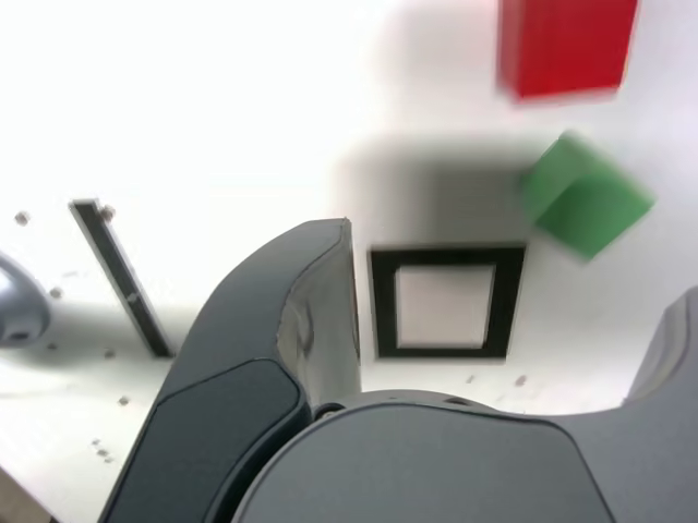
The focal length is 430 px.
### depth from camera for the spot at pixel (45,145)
25.0 centimeters

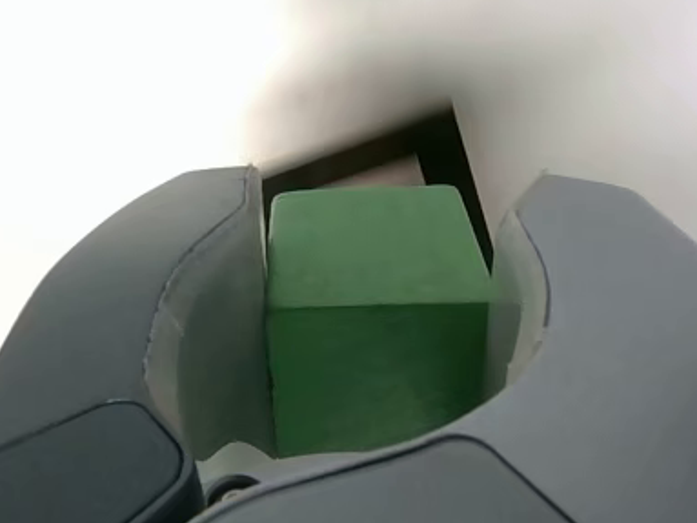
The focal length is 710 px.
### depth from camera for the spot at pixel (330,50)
25.3 centimeters

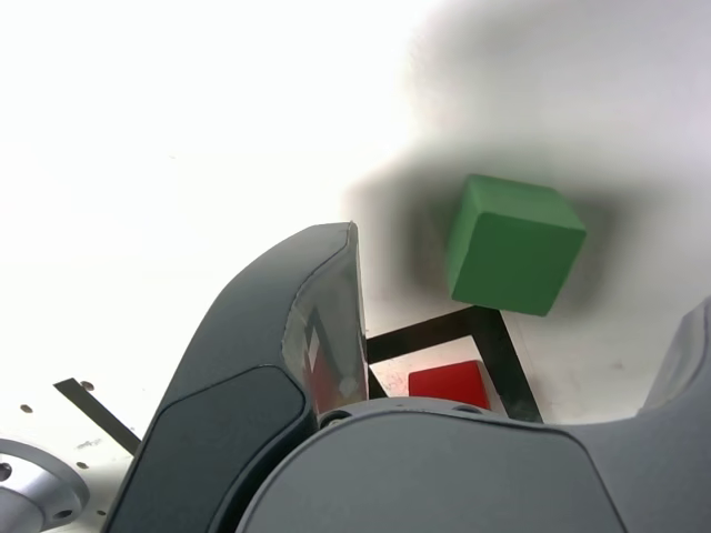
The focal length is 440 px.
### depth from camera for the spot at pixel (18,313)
25.9 centimeters

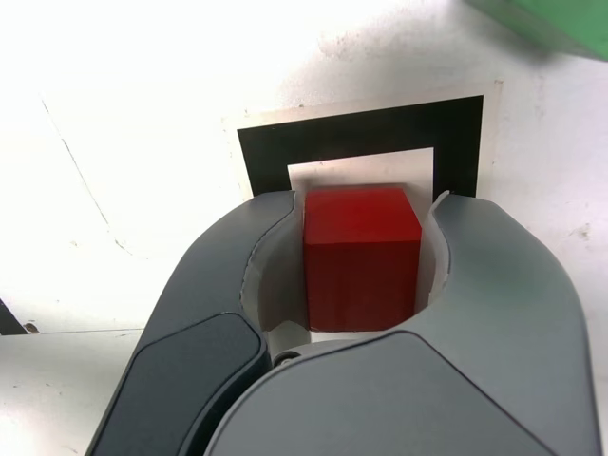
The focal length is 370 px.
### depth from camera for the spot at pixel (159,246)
18.9 centimeters

